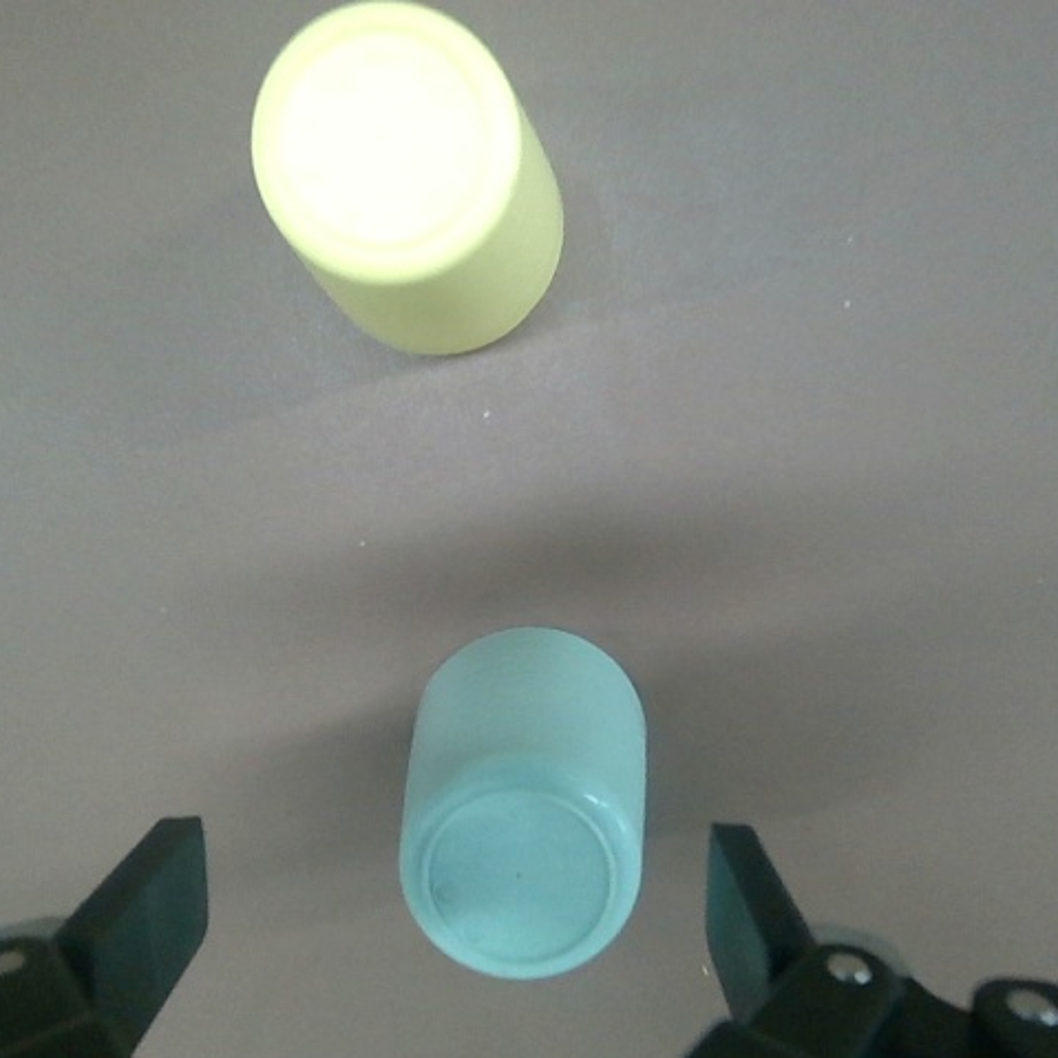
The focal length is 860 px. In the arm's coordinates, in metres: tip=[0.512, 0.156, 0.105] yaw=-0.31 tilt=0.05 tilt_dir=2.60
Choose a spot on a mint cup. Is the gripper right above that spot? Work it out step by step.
Mint cup: pixel (522, 829)
Spot straight below the gripper: (478, 791)
Gap right in the image ≈ 0.010 m
Gap up in the image ≈ -0.008 m
Image right, in the arm's axes = (cos(yaw), sin(yaw)) = (cos(-0.31), sin(-0.31)) = (0.952, -0.305)
Image up, in the arm's axes = (-sin(yaw), cos(yaw)) = (0.305, 0.952)
Move = gap right × image right + gap up × image up = 0.010 × (0.952, -0.305) + (-0.008) × (0.305, 0.952) = (0.007, -0.011) m
New position = tip + move = (0.512, 0.156) + (0.007, -0.011) = (0.519, 0.145) m
Distance to move = √(0.007² + (-0.011)²) = 0.013 m
Lined up (within 0.02 m)? 0.013 < 0.02, so yes
